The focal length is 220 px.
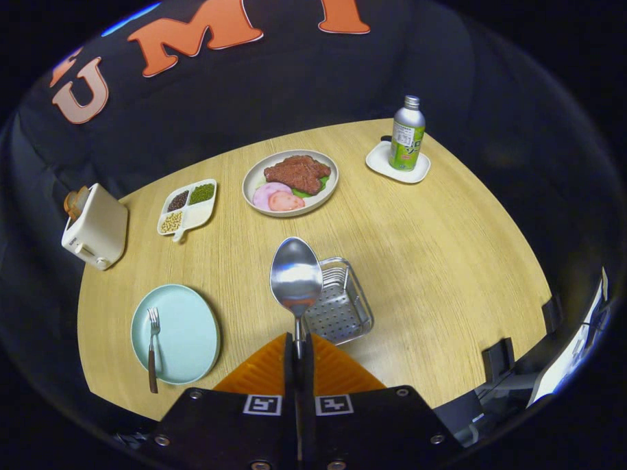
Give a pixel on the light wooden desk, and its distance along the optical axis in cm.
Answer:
(438, 262), 32.9 cm

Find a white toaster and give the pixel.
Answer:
[96,226]

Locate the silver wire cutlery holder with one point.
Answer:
(342,306)

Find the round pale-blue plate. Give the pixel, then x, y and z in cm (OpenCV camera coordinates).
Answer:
[187,331], at (-21.1, 18.7, 30.2)

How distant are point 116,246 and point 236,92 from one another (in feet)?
1.970

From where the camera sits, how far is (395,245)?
0.359 m

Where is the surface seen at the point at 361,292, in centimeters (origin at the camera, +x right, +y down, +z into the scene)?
(6.9, 9.3, 30.5)

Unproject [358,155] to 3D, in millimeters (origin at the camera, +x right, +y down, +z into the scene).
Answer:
(114, -225, 518)

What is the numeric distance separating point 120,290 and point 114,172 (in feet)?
2.093

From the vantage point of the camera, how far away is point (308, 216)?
42.0cm

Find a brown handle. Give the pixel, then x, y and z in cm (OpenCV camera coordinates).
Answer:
(152, 345), at (-29.1, 22.9, 28.0)

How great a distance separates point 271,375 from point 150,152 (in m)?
0.892

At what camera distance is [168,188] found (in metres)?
0.581

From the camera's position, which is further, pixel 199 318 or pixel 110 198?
pixel 110 198

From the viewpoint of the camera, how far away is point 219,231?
0.435 m

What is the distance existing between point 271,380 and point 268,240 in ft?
1.094

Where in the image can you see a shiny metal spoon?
[297, 277]

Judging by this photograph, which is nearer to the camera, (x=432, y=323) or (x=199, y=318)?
(x=432, y=323)

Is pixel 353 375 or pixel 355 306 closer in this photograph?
pixel 353 375

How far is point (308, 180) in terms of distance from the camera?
0.445m

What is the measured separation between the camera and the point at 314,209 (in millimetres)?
430

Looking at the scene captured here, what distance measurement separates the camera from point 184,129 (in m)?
0.577

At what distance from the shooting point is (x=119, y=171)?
2.069 feet
